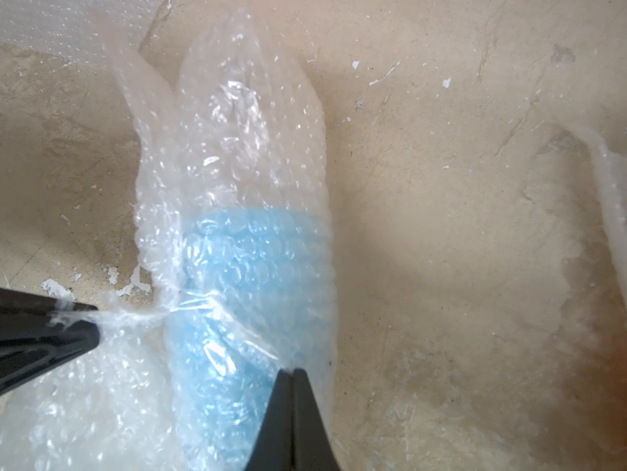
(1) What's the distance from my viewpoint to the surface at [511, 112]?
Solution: Roughly 21 cm.
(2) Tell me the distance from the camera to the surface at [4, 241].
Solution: Around 19 cm.
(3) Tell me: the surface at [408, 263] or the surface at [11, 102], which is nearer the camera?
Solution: The surface at [408, 263] is nearer.
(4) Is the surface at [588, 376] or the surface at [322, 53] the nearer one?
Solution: The surface at [588, 376], it seems.
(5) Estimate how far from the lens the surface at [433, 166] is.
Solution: Close to 20 cm.
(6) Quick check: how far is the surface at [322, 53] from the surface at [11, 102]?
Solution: Close to 29 cm.
